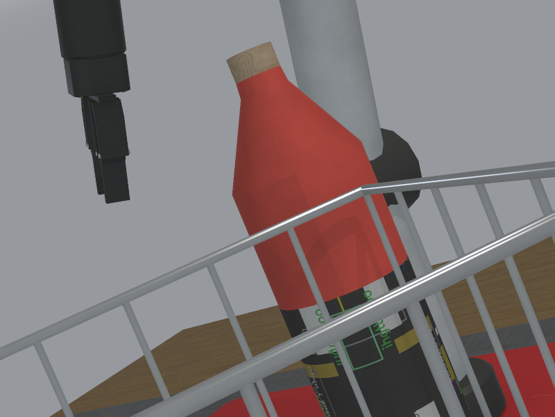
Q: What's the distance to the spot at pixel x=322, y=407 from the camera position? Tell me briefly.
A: It's roughly 592 millimeters from the lens.
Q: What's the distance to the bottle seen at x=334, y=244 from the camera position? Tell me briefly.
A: It's roughly 549 millimeters from the lens.
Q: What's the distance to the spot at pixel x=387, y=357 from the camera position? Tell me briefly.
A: It's roughly 556 millimeters from the lens.
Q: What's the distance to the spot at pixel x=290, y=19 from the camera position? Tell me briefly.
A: It's roughly 652 millimeters from the lens.
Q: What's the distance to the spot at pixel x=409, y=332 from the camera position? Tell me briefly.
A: It's roughly 562 millimeters from the lens.
